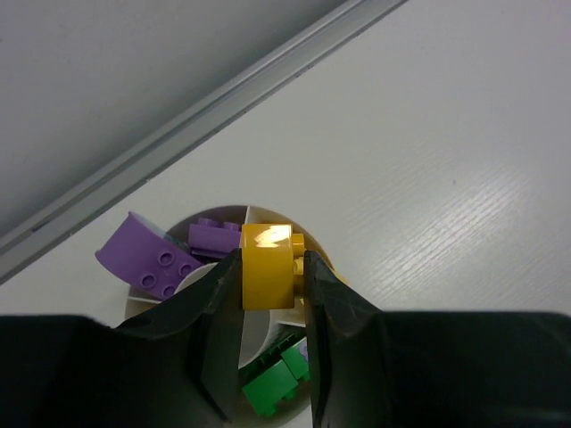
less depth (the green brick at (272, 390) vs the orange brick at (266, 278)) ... the orange brick
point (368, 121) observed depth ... 345 millimetres
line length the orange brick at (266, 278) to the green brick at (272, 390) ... 126 millimetres
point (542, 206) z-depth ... 307 millimetres
